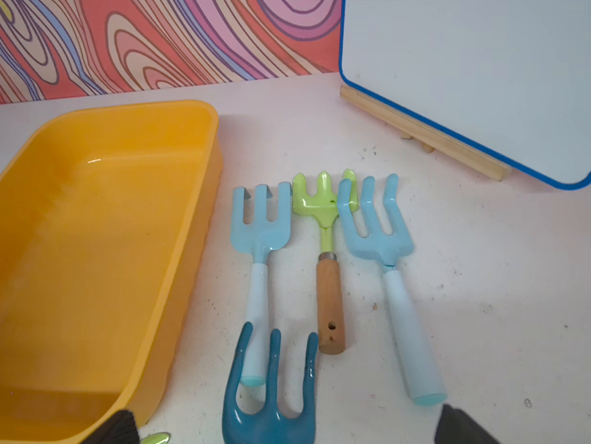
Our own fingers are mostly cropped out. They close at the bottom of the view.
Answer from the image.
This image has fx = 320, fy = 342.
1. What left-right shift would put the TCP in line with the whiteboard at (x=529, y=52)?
Right 18.8 cm
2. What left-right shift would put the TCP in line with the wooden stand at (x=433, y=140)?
Right 15.0 cm
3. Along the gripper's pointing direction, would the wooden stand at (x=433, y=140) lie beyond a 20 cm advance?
Yes
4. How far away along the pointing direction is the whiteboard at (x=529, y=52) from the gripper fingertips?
23.3 cm
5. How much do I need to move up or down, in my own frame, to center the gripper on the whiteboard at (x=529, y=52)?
Up 10.0 cm
